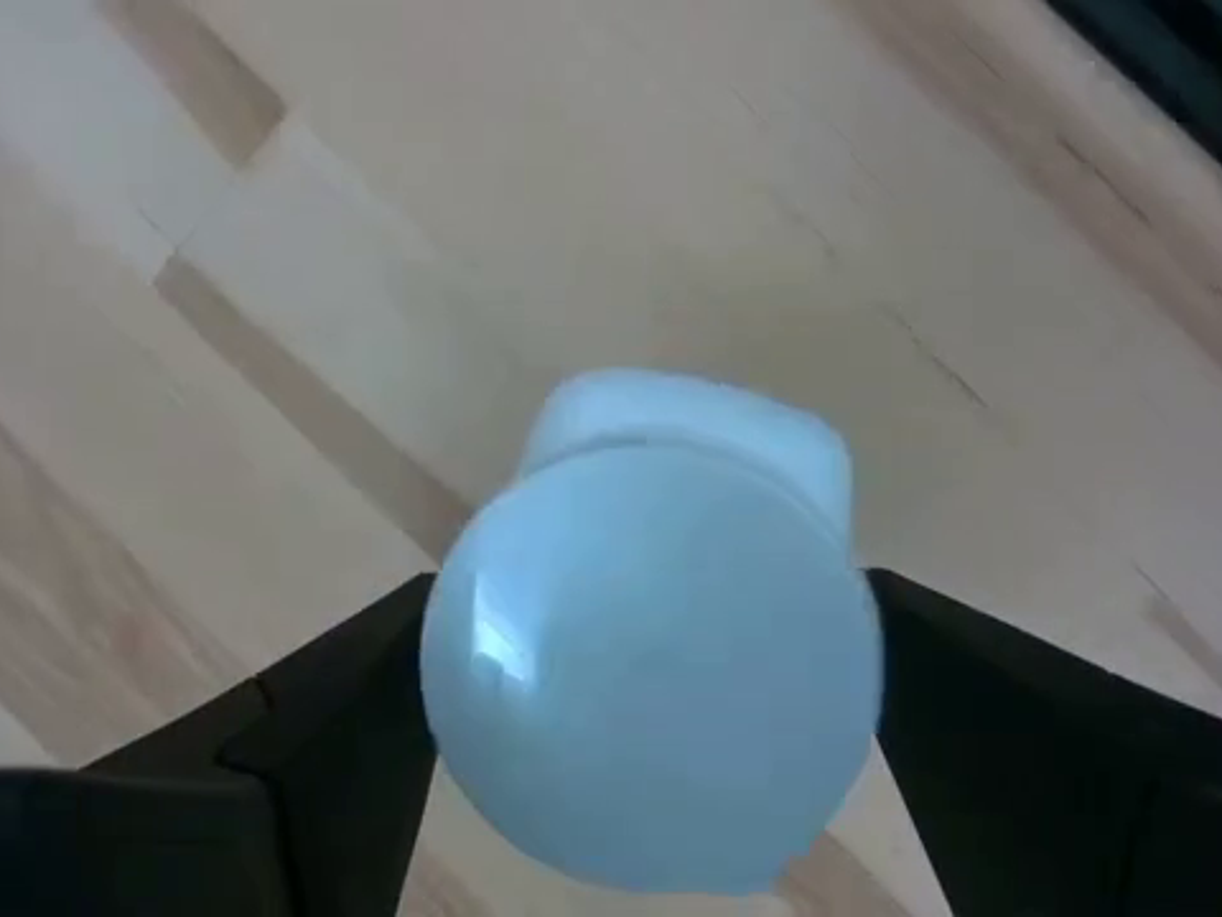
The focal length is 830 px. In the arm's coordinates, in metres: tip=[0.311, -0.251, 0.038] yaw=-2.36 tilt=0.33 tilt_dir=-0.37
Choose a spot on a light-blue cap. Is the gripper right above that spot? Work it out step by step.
Light-blue cap: pixel (658, 666)
Where the gripper would land: (649, 611)
Error right in the picture ~ 0.004 m
Error up in the picture ~ 0.004 m
Picture right, in the arm's axes = (cos(yaw), sin(yaw)) = (cos(-2.36), sin(-2.36)) = (-0.710, -0.704)
Picture up, in the arm's axes = (-sin(yaw), cos(yaw)) = (0.704, -0.710)
Move = error right * picture right + error up * picture up = 0.004 * (-0.710, -0.704) + 0.004 * (0.704, -0.710) = (0.000, -0.006) m
Goal = tip + move = (0.311, -0.251) + (0.000, -0.006) = (0.311, -0.257) m
Length of the move = sqrt(0.000**2 + (-0.006)**2) = 0.006 m
Lined up (within 0.02 m)? 0.006 < 0.02, so yes
